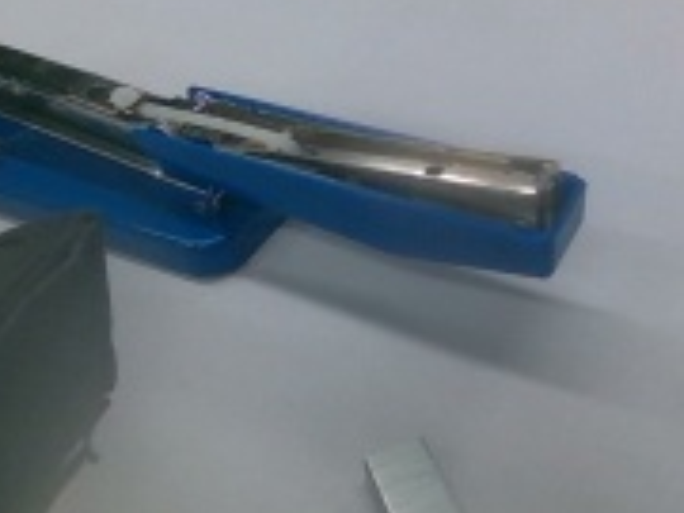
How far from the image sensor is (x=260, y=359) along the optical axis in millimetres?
196

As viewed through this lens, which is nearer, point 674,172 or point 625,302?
point 625,302

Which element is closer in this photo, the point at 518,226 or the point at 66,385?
the point at 66,385

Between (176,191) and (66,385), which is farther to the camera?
(176,191)

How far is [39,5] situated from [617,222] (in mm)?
264

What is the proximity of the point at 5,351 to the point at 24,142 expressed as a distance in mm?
187

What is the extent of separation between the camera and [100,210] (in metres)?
0.23

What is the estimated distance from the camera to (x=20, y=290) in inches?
3.02

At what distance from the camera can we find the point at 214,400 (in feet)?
0.62

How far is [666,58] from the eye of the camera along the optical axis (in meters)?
0.27

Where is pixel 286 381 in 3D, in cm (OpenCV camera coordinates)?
(-1.2, 2.8, 19.0)

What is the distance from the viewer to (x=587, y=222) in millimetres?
218

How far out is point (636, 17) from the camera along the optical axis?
29.8cm

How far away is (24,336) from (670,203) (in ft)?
0.61

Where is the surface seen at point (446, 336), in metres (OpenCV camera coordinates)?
(0.025, 0.018, 0.194)

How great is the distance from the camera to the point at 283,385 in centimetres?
18.9

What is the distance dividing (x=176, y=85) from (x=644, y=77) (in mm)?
161

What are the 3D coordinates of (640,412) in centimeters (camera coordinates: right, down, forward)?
(6.3, 3.3, 17.3)

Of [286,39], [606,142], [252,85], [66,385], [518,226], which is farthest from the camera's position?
[286,39]

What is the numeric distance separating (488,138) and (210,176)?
0.09 metres

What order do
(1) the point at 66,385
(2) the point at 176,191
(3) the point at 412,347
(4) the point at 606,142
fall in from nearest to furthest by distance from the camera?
(1) the point at 66,385, (3) the point at 412,347, (2) the point at 176,191, (4) the point at 606,142

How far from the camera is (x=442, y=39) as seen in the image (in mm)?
299

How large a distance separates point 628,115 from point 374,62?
9.1 centimetres
